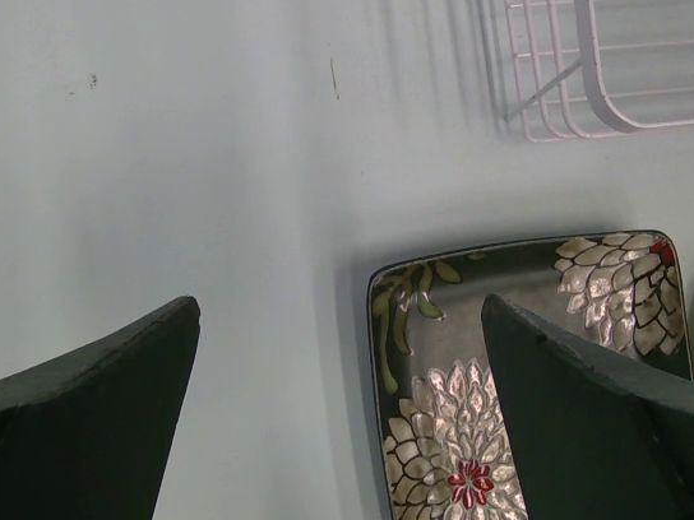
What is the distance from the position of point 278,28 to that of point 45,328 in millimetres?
221

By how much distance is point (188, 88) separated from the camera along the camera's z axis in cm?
29.0

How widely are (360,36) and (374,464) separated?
0.863 feet

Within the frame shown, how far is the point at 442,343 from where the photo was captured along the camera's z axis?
30.0 cm

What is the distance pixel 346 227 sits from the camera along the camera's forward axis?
0.303 metres

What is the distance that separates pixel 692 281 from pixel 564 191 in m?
0.109

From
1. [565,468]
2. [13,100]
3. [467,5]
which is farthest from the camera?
[467,5]

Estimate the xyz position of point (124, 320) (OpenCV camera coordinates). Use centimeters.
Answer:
(-12.9, 3.5, 28.7)

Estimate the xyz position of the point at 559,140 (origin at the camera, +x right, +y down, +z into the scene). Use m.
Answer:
(0.137, -0.077, 0.320)

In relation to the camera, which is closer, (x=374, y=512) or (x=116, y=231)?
(x=116, y=231)

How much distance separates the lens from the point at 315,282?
30.1 cm

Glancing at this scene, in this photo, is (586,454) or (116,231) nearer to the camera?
(586,454)

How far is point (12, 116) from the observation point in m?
0.277

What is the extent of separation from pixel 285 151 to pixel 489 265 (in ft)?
0.457

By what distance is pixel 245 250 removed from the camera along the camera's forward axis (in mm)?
295

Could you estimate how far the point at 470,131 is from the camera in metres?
0.312

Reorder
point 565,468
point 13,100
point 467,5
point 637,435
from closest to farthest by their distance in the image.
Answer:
point 637,435, point 565,468, point 13,100, point 467,5

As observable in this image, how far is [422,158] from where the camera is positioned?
30.8 centimetres

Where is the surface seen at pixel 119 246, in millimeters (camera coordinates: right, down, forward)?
(-131, -8, 286)

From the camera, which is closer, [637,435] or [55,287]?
[637,435]

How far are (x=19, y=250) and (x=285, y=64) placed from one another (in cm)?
18.7

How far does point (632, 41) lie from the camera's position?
326mm

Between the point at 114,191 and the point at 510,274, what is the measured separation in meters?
0.238
